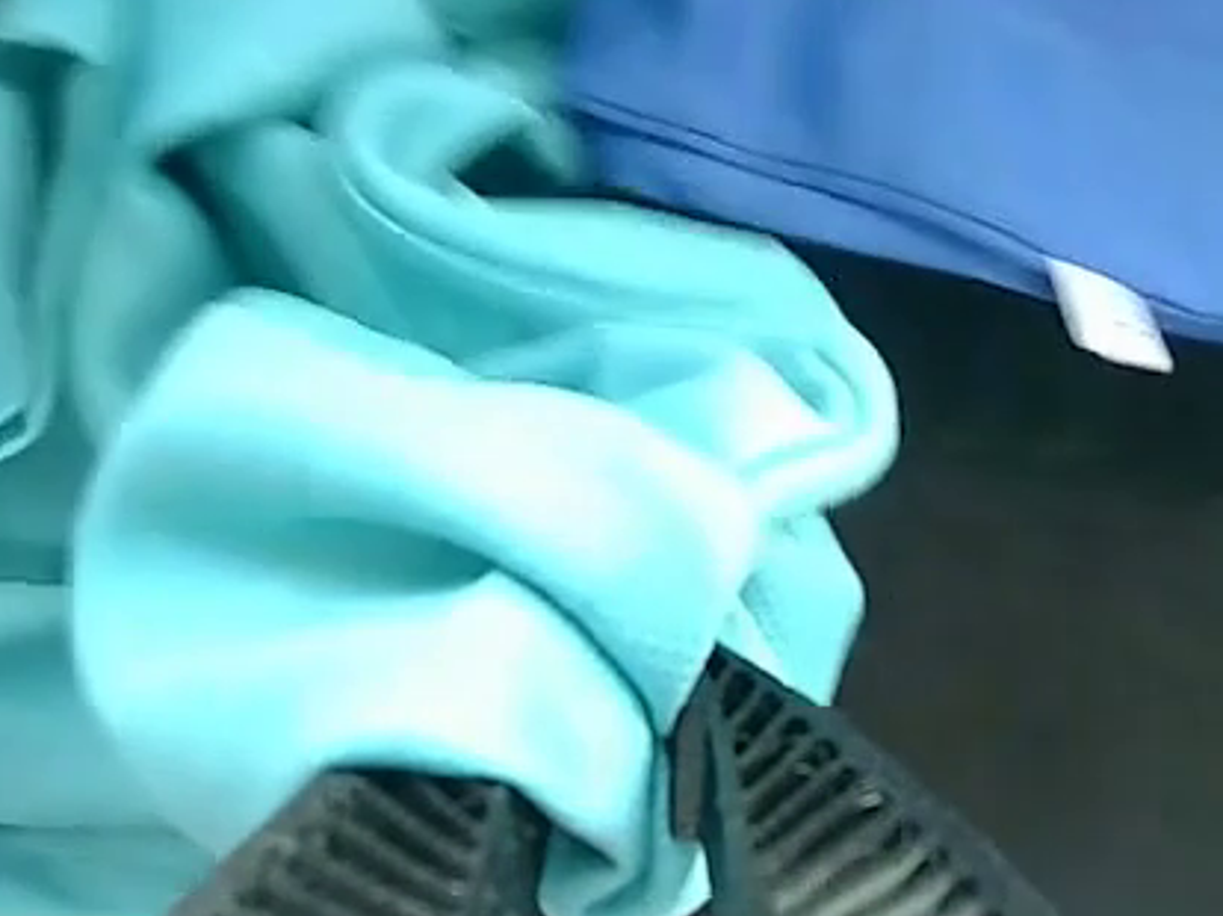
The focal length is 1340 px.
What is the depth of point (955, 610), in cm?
26.5
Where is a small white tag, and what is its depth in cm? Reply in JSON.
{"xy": [1109, 311], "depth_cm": 22.2}
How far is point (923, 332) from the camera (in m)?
0.27
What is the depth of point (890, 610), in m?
0.26
